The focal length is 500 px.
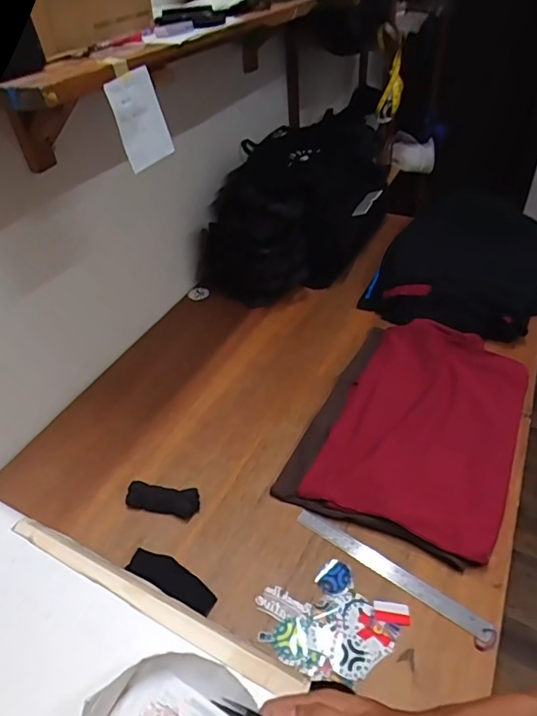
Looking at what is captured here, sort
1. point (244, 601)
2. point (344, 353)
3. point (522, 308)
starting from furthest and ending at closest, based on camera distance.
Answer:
point (522, 308), point (344, 353), point (244, 601)

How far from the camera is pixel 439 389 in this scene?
1.090 m

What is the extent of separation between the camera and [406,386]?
1080mm

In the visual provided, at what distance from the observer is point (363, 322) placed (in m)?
1.286

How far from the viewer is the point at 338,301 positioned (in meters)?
1.425

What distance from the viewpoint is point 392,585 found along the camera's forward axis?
30.39 inches

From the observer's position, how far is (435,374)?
3.538 feet

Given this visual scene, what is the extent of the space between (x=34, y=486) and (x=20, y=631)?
471 millimetres

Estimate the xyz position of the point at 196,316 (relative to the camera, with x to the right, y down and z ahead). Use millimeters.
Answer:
(-185, -108, 1281)

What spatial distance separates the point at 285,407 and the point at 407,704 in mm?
554

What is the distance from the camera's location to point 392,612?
0.738 m

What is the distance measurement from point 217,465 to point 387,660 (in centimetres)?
44.3

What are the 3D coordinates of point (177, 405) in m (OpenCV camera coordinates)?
(-0.195, 0.102, 1.063)

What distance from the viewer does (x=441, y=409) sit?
3.618 feet

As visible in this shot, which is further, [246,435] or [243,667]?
[246,435]

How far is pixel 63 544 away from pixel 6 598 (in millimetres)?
86

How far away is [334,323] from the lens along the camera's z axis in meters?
1.253

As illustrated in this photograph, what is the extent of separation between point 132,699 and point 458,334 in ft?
3.002

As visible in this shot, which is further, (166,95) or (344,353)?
(166,95)

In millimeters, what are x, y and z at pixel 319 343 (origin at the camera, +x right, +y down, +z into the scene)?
(120, -35, 1172)

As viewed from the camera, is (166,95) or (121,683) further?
(166,95)

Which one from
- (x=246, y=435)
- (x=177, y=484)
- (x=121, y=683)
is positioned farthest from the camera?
(x=246, y=435)

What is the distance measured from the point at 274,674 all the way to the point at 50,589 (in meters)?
0.289
